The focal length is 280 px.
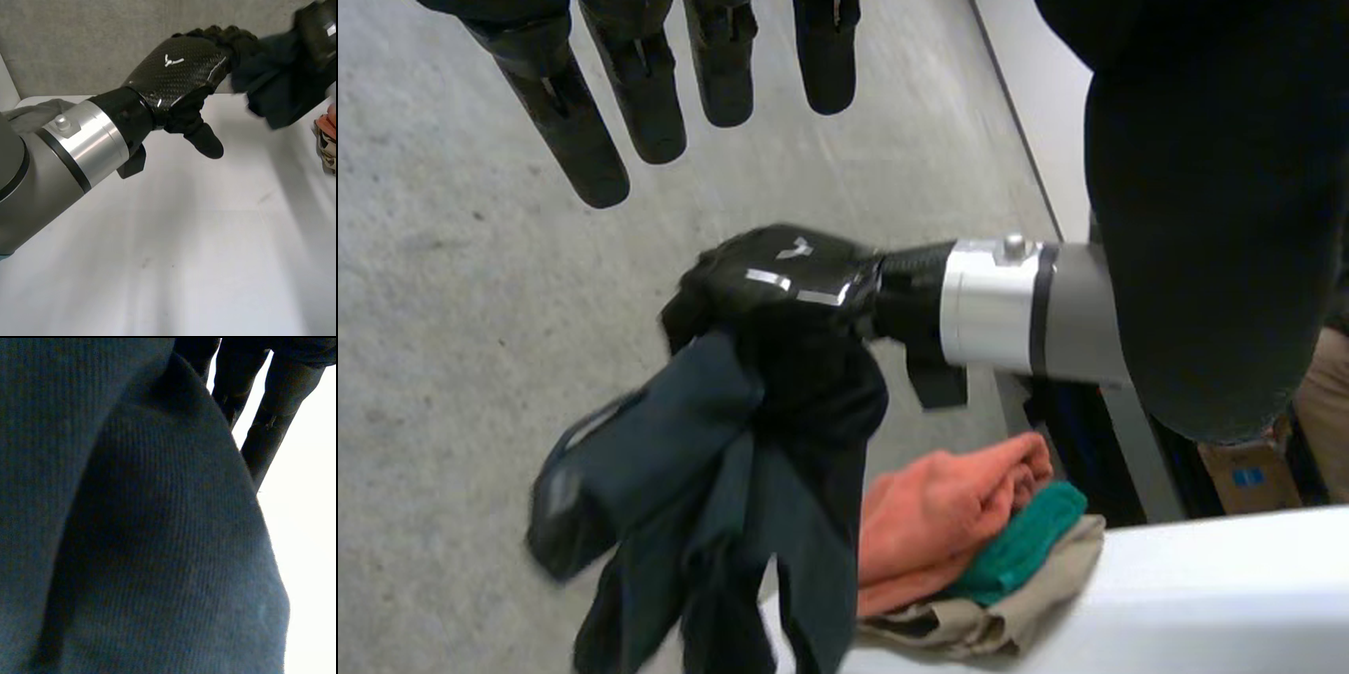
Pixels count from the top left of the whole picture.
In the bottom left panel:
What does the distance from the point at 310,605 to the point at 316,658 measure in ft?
0.273

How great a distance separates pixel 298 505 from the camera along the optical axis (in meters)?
0.545

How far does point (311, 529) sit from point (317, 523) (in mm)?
17

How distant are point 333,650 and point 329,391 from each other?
52.4 centimetres

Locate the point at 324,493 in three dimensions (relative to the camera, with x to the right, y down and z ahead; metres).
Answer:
(0.305, -0.025, 0.553)

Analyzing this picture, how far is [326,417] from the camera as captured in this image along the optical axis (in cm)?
60.3

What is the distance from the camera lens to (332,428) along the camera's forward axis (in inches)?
23.41

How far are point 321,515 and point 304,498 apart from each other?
1.69 inches

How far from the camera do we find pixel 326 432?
23.30 inches

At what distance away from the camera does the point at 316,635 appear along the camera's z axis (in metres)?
0.478

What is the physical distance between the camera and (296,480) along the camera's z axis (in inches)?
22.07

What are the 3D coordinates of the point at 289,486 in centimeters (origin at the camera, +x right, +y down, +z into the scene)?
(23.9, -3.9, 55.7)

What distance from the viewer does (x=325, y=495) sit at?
55.1 cm

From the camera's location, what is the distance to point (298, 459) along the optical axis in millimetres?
574

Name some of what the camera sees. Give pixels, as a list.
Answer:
- cloth [105,534]
